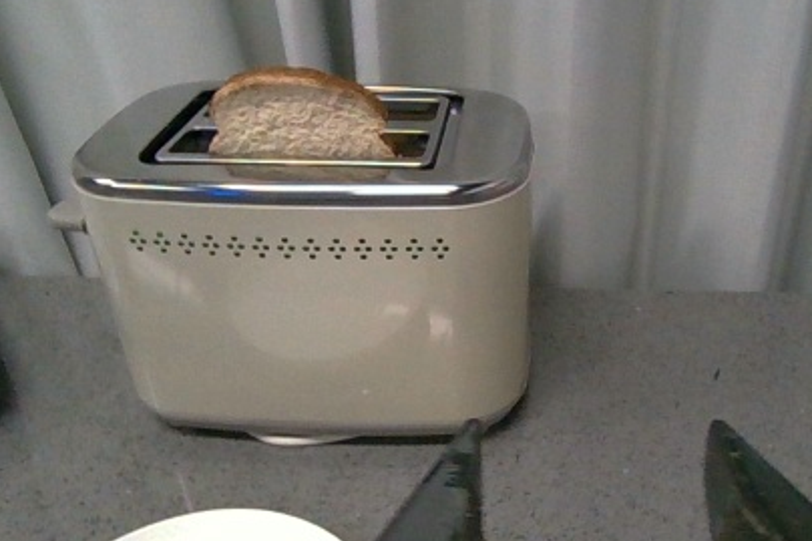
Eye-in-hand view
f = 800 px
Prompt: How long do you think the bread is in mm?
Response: 93 mm.

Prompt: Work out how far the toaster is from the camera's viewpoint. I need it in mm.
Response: 427 mm.

